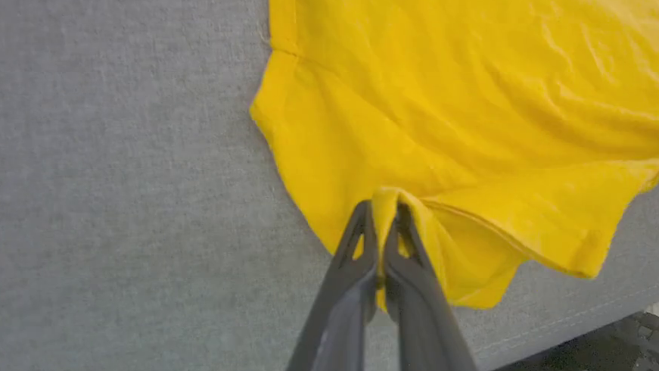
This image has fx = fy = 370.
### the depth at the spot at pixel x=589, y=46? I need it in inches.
8.2 in

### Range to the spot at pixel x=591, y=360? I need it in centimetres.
38.8 cm

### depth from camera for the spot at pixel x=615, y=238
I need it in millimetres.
204 mm

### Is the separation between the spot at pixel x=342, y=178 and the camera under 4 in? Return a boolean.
false

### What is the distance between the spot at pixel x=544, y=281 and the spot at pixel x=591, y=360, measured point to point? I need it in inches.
12.2 in

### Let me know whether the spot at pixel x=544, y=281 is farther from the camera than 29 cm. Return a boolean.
false

